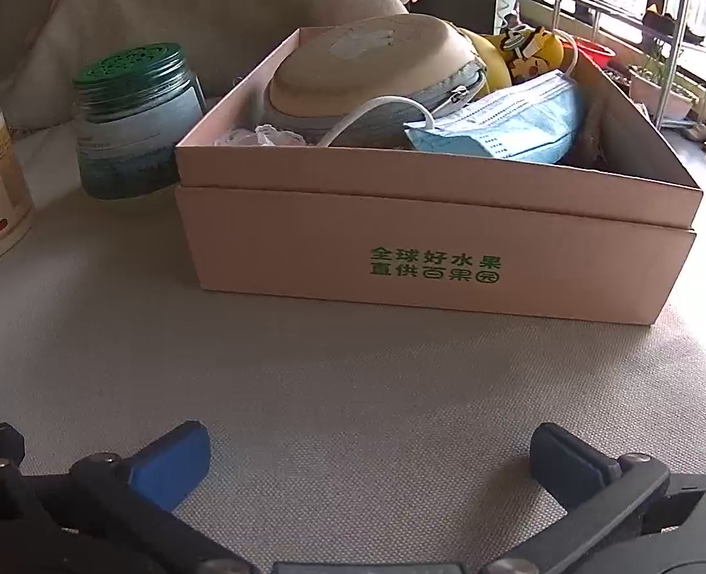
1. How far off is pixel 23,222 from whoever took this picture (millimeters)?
~248 millimeters
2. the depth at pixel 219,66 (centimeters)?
~36.2 centimeters
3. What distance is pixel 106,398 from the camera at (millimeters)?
~165 millimeters
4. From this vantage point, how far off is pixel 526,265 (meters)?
~0.172 meters
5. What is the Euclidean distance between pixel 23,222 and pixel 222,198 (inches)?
~6.8 inches
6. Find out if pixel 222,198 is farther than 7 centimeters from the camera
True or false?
true
